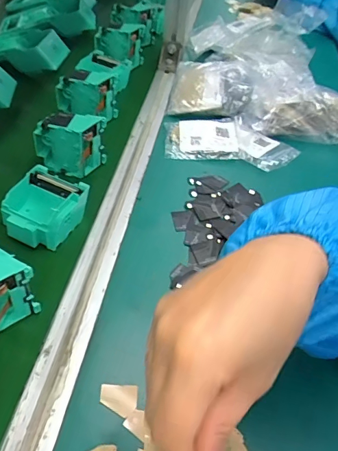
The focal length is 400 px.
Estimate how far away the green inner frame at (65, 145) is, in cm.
49.5
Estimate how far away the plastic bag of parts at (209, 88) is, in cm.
63.8
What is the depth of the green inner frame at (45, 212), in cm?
44.1
